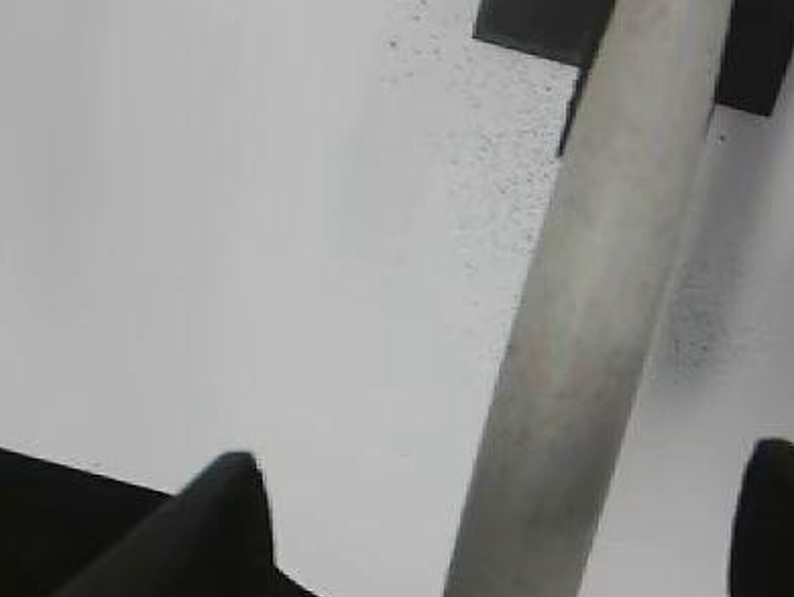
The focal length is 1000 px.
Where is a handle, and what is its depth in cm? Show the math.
Pixel: (601, 298)
Endpoints: (533, 260), (663, 299)
Apparent size = √((663 - 533)² + (299 - 260)²) = 136 px
True size ≈ 1.8 cm
Depth = focal length × true size / apparent size = 1000 × 1.8 / 136 = 13.2 cm
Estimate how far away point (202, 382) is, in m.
0.298
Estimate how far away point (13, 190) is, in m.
0.282
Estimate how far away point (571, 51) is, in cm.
24.8
